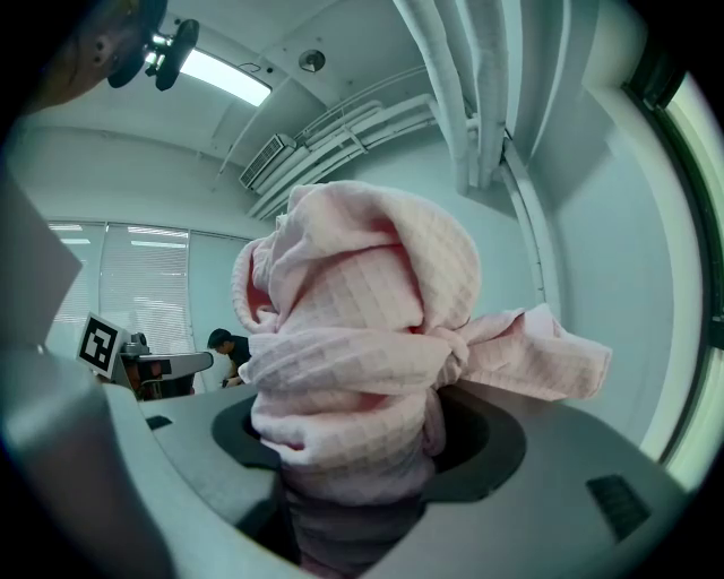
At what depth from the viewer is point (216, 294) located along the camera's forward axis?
1.81 m

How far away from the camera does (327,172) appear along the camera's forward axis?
5.869 feet

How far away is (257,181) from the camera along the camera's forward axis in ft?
5.98

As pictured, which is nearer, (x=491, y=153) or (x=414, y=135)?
(x=491, y=153)

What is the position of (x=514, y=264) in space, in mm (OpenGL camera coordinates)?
(1223, 198, -1117)

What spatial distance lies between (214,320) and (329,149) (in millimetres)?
2416

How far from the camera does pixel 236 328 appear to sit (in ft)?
6.47

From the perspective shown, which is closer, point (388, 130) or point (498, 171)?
point (498, 171)

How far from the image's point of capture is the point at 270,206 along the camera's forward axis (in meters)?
2.18

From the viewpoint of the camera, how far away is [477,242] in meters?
1.27

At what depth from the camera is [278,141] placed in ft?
4.40

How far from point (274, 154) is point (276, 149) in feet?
0.20

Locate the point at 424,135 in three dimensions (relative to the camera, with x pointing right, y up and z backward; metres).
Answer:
(0.673, 1.683, -1.441)

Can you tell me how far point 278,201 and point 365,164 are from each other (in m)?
1.29

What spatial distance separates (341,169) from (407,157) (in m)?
0.92

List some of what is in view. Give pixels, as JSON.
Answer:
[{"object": "pink garment", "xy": [352, 328]}]

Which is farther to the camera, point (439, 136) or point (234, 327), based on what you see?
point (234, 327)

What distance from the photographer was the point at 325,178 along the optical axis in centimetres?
215.5
